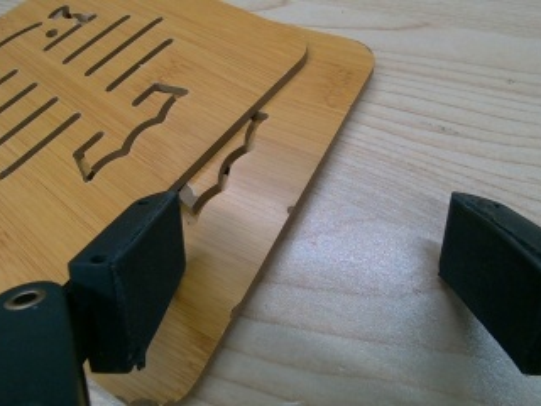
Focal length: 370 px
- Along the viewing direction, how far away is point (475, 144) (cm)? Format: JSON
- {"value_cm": 12.0}
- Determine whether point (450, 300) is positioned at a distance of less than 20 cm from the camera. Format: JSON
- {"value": true}
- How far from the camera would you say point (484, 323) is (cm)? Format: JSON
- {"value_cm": 7.4}
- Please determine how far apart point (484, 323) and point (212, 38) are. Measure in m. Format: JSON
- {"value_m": 0.140}
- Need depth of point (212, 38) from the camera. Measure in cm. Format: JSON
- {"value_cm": 15.3}
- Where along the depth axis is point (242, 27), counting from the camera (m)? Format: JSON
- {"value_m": 0.154}
